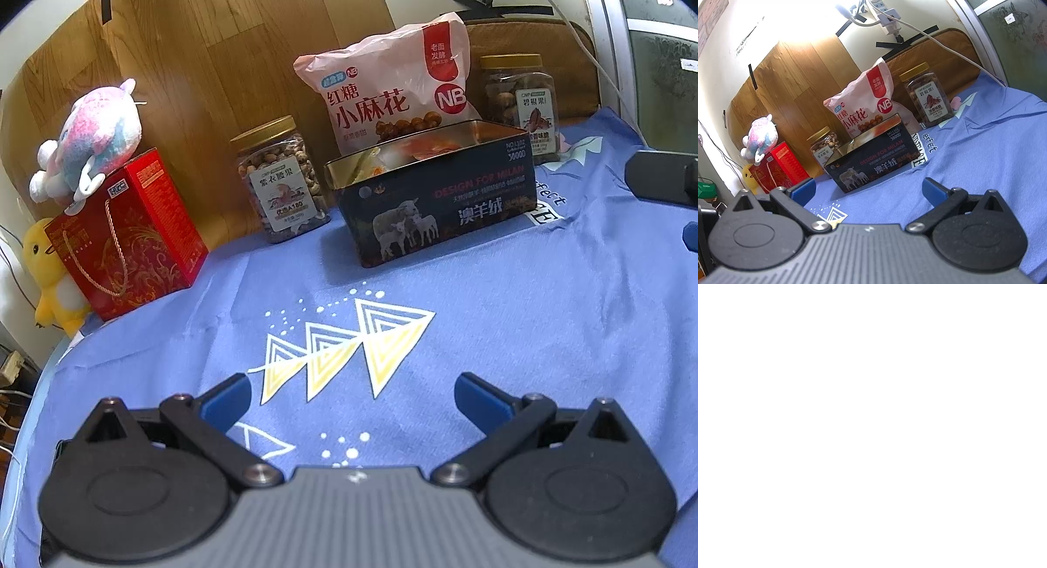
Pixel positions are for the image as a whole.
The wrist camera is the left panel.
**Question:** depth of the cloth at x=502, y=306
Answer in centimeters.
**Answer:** 22.0 cm

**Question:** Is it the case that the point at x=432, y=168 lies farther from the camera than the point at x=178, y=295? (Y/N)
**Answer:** N

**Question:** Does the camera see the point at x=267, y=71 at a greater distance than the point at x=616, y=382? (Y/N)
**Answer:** Y

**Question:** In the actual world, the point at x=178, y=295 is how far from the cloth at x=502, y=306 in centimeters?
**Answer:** 38.5 cm

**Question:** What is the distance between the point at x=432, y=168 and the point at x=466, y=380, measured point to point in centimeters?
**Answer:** 20.1 cm

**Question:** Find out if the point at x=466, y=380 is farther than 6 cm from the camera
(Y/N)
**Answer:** Y

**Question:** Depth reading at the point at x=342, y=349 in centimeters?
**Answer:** 23.6 cm

